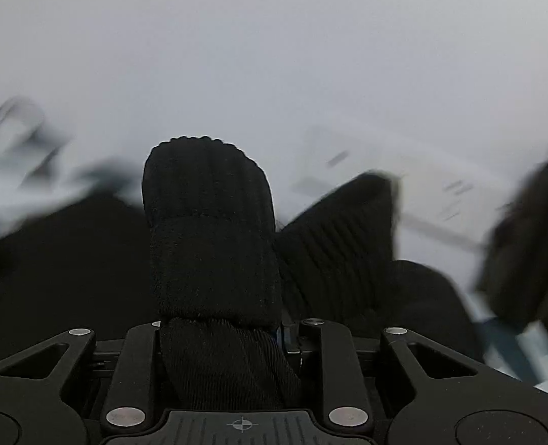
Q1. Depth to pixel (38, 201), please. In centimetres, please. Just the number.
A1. 38.3

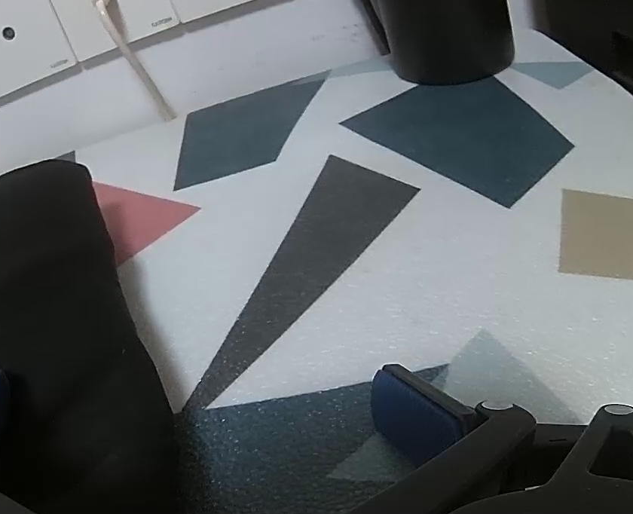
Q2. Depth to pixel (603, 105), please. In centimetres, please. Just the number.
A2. 26.4

